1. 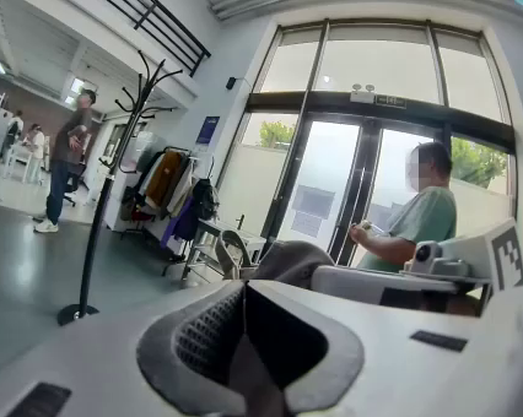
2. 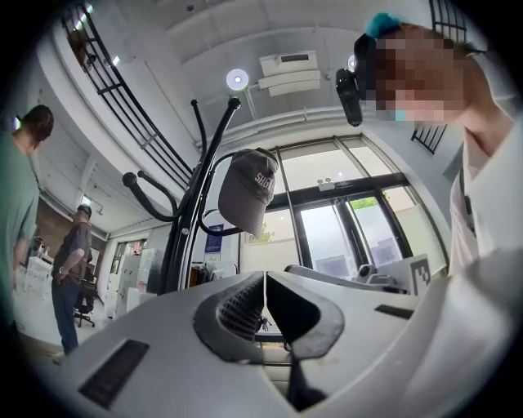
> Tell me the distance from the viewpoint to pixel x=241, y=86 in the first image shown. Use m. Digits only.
2.28
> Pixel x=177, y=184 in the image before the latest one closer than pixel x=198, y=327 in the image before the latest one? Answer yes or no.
no
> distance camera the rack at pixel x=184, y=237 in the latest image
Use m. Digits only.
0.19
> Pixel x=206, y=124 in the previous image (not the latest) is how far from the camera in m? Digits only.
2.42
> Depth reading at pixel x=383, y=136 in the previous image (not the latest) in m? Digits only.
1.72
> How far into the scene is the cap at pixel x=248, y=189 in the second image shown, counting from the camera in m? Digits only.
0.25
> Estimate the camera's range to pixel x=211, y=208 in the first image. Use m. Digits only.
1.93
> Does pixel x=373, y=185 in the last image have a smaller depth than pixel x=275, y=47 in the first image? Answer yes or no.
yes
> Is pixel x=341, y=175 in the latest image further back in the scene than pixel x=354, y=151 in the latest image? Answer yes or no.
no
